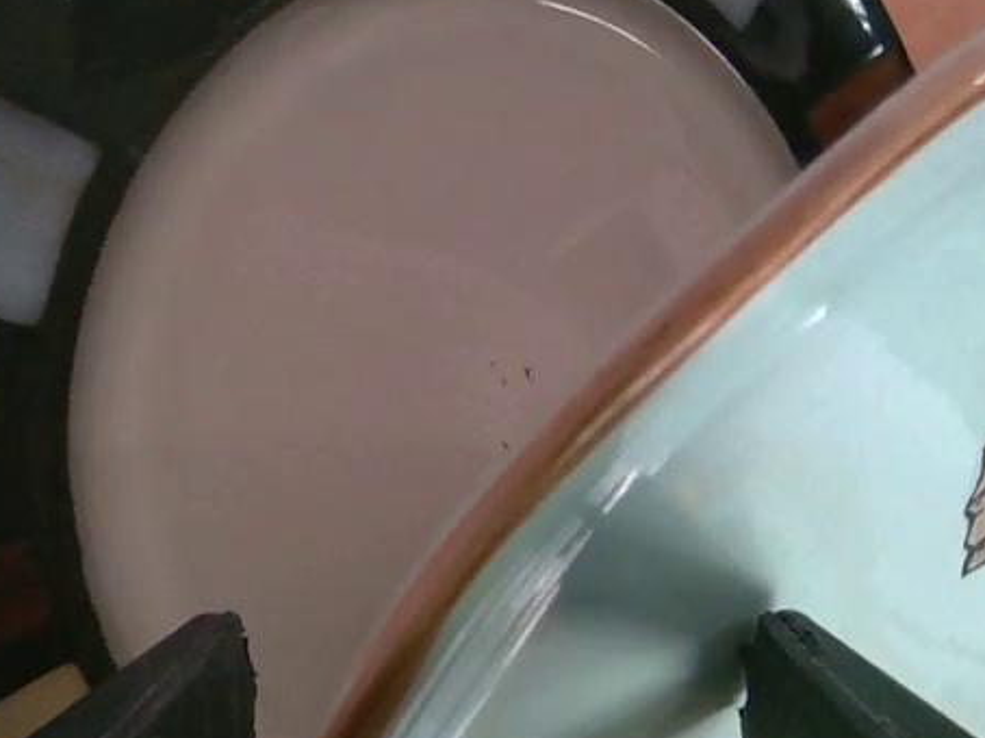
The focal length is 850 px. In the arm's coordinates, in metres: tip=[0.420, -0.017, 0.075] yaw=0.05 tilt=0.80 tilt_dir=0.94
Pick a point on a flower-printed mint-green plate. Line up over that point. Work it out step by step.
Flower-printed mint-green plate: pixel (903, 428)
Spot straight below the gripper: (495, 667)
Offset right in the image ≈ 0.038 m
Offset up in the image ≈ 0.026 m
Image right, in the arm's axes = (cos(yaw), sin(yaw)) = (cos(0.05), sin(0.05)) = (0.999, 0.050)
Image up, in the arm's axes = (-sin(yaw), cos(yaw)) = (-0.050, 0.999)
Move = offset right × image right + offset up × image up = 0.038 × (0.999, 0.050) + 0.026 × (-0.050, 0.999) = (0.037, 0.028) m
Target = tip + move = (0.420, -0.017) + (0.037, 0.028) = (0.457, 0.011) m
Length of the move = √(0.037² + 0.028²) = 0.046 m
Lined up to begin with (within 0.02 m)? 0.046 ≥ 0.02, so no
